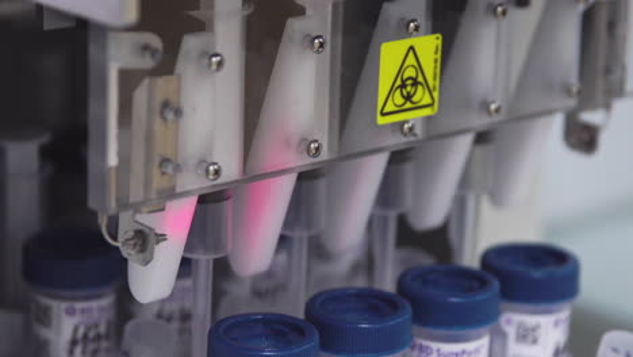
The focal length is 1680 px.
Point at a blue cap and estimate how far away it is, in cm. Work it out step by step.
Pixel: (71, 260)
Edges: (23, 257), (122, 263)
Span in pixels = √((122 − 23)² + (263 − 257)²) = 99 px
Physical span ≈ 3.5 cm
Distance = focal length × physical span ÷ span in pixels = 1680 × 3.5 ÷ 99 = 59.4 cm
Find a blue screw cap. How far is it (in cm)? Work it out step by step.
Pixel: (533, 272)
Edges: (482, 263), (579, 281)
Span in pixels = √((579 − 482)² + (281 − 263)²) = 99 px
Physical span ≈ 3.6 cm
Distance = focal length × physical span ÷ span in pixels = 1680 × 3.6 ÷ 99 = 61.1 cm
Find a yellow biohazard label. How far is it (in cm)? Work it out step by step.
Pixel: (409, 79)
Edges: (394, 122), (422, 37)
Span in pixels = √((422 − 394)² + (122 − 37)²) = 89 px
Physical span ≈ 2.9 cm
Distance = focal length × physical span ÷ span in pixels = 1680 × 2.9 ÷ 89 = 54.7 cm
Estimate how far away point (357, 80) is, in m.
0.54
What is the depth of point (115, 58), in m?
0.47
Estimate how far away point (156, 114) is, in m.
0.48
